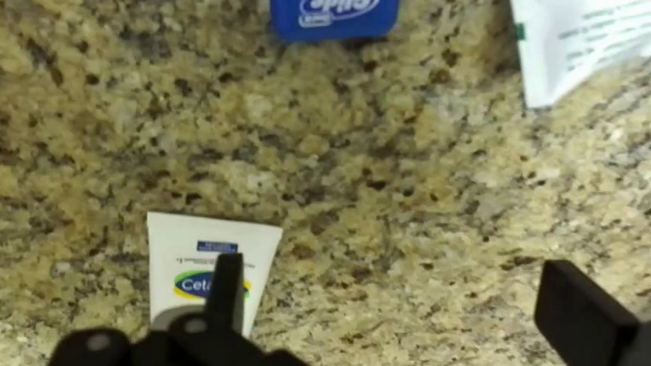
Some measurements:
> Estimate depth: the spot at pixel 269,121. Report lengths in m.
Roughly 0.215 meters
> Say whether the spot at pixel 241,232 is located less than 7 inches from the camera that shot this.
No
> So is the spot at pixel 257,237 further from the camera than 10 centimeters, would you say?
Yes
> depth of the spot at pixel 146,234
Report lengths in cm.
Roughly 24.4 centimeters
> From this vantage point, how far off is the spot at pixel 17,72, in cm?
Roughly 19.1 centimeters
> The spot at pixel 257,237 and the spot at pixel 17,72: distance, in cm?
Roughly 11.7 centimeters
